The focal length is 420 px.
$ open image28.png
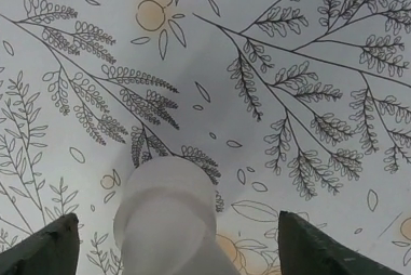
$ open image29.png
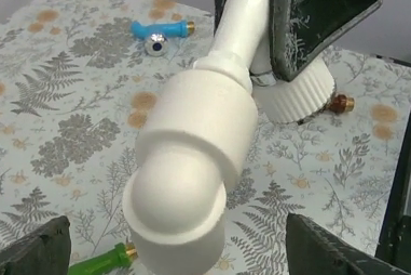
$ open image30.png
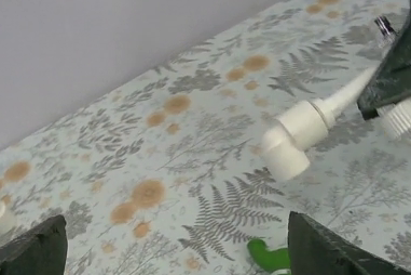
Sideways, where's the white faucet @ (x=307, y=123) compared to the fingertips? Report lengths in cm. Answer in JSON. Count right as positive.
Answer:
{"right_cm": 10.1}
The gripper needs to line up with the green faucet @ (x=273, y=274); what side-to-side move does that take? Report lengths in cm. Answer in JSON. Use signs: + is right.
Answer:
{"right_cm": 9.0}
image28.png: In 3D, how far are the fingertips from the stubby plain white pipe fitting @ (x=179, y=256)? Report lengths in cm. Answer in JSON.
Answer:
{"value_cm": 2.4}
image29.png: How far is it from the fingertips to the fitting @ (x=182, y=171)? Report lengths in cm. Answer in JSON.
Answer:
{"value_cm": 3.2}
